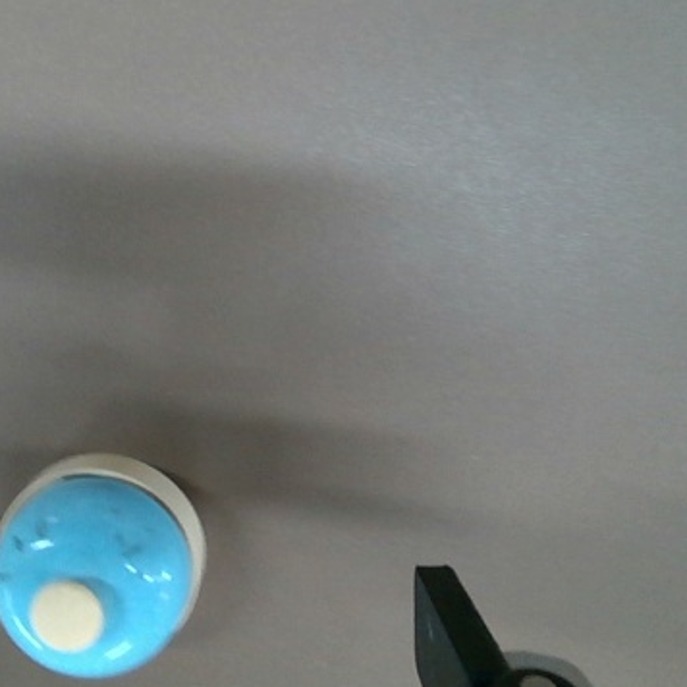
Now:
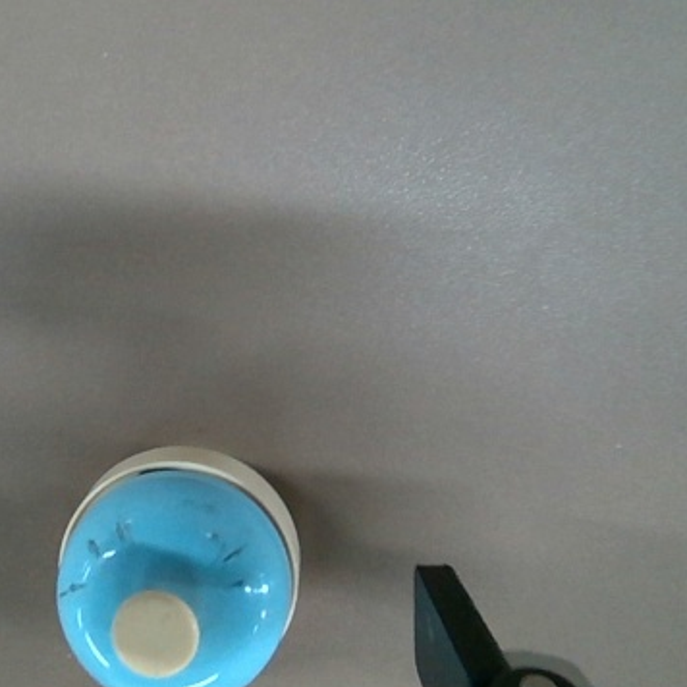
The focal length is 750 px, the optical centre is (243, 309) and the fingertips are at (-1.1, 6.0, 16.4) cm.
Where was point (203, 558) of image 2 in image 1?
[106, 554]
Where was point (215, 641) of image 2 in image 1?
[120, 621]
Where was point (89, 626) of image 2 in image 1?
[16, 609]
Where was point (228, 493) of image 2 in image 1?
[134, 496]
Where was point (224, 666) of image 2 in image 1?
[129, 641]
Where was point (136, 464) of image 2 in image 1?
[69, 466]
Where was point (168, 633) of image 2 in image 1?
[78, 616]
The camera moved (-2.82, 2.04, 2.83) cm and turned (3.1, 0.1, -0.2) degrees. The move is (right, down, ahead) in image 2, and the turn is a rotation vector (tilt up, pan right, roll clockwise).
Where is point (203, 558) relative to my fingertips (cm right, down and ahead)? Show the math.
Match in image 1: (106, 554)
Lens distortion: small
With the camera's turn undone = (106, 554) rotated by (-3.1, -0.1, 0.2) degrees = (101, 599)
Disparity in x = 101 − 203 = -102 px
Pixels from centre = 101 − 243 = -142 px
Depth = (focal length × move right − pixels from centre × move ahead) ÷ disparity = (750 × (-2.82) − (-142) × 2.83) ÷ (-102) = (-2115 − (-401.86)) ÷ (-102) = -1713.14 ÷ (-102) = 16.8 cm
Right of the camera = (x − centre x) × depth ÷ focal length = (203 − 243) × 16.8 ÷ 750 = -0.9 cm
Down from the camera = (y − centre y) × depth ÷ focal length = (558 − 309) × 16.8 ÷ 750 = 5.6 cm
From the fingertips = (right, down, depth) − fingertips = (-0.9, 5.6, 16.8) − (-1.1, 6.0, 16.4) = (0.2, -0.4, 0.4) cm
Is that point where the fingertips would close? maybe
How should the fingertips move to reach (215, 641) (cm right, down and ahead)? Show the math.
Match in image 1: (120, 621)
Lens distortion: small
With the camera's turn undone = (120, 621) rotated by (-3.1, -0.1, 0.2) degrees = (114, 669)
Disparity in x = 114 − 215 = -101 px
Pixels from centre = 114 − 243 = -129 px
Depth = (focal length × move right − pixels from centre × move ahead) ÷ disparity = (750 × (-2.82) − (-129) × 2.83) ÷ (-101) = (-2115 − (-365.07)) ÷ (-101) = -1749.93 ÷ (-101) = 17.3 cm
Right of the camera = (x − centre x) × depth ÷ focal length = (215 − 243) × 17.3 ÷ 750 = -0.6 cm
Down from the camera = (y − centre y) × depth ÷ focal length = (641 − 309) × 17.3 ÷ 750 = 7.7 cm
From the fingertips = (right, down, depth) − fingertips = (-0.6, 7.7, 17.3) − (-1.1, 6.0, 16.4) = (0.5, 1.7, 0.9) cm
Is that point where the fingertips would close? no
